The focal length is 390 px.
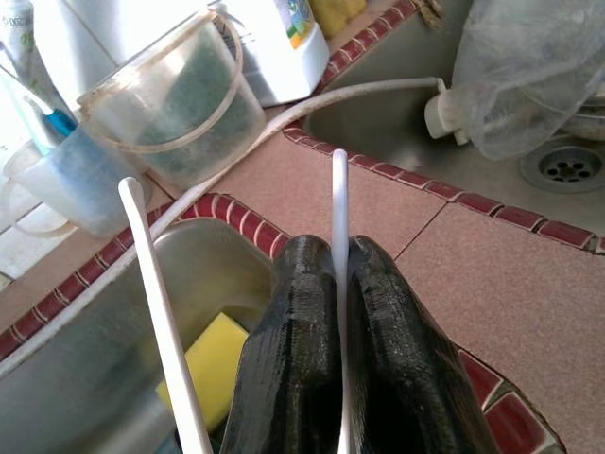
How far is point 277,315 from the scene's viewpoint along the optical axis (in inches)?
2.50

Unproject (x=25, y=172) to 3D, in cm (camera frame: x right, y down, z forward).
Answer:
(-19.6, -3.8, 26.4)

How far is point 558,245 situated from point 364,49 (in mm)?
275

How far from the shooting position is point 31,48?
9.06 inches

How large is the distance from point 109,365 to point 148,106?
0.706 ft

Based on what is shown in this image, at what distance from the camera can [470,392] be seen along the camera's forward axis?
56 millimetres

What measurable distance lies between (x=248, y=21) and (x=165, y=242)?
0.180 metres

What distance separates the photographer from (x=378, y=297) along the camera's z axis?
6.7 centimetres

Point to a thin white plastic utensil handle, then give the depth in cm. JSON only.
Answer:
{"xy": [338, 203], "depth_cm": 10.6}

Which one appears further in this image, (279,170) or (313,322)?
(279,170)

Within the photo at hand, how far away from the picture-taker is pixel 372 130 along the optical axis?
0.391 metres

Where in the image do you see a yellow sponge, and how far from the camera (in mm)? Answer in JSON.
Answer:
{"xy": [209, 363], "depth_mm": 339}

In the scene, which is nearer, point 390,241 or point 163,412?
point 390,241

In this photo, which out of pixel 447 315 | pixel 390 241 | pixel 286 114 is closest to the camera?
pixel 447 315

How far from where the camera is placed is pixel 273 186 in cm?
26.3

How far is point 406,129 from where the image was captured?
423mm

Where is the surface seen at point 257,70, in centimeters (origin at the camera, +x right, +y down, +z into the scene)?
(-4.0, -12.9, 31.3)

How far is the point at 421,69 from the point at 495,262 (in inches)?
12.39

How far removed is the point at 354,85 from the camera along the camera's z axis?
344mm
